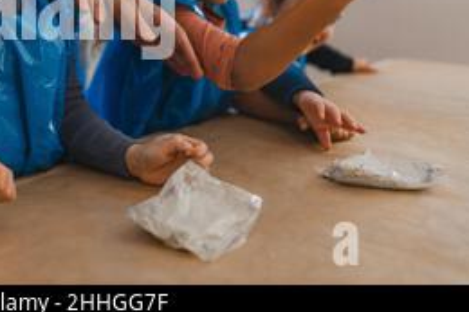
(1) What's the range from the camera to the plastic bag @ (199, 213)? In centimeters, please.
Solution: 126.6cm
